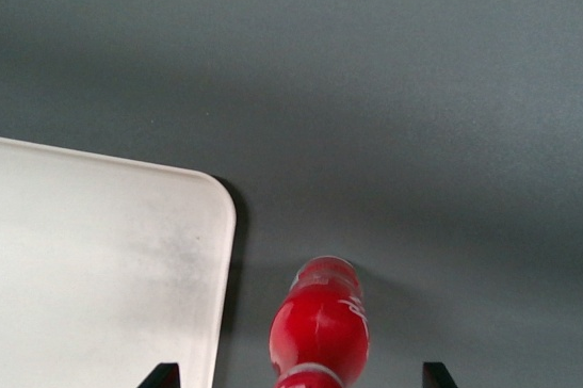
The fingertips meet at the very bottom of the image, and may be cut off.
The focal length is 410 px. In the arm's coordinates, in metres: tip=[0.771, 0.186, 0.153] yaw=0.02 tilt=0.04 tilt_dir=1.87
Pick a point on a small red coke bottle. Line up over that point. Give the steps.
Small red coke bottle: pixel (319, 330)
Spot straight below the gripper: (296, 370)
Error right in the image: about 0.008 m
Error up in the image: about 0.006 m
Image right, in the arm's axes = (cos(yaw), sin(yaw)) = (cos(0.02), sin(0.02)) = (1.000, 0.020)
Image up, in the arm's axes = (-sin(yaw), cos(yaw)) = (-0.020, 1.000)
Move = error right * image right + error up * image up = 0.008 * (1.000, 0.020) + 0.006 * (-0.020, 1.000) = (0.008, 0.006) m
Target = tip + move = (0.771, 0.186) + (0.008, 0.006) = (0.779, 0.192) m
Length of the move = sqrt(0.008^2 + 0.006^2) = 0.010 m
Already lined up (within 0.02 m)? 0.010 < 0.02, so yes
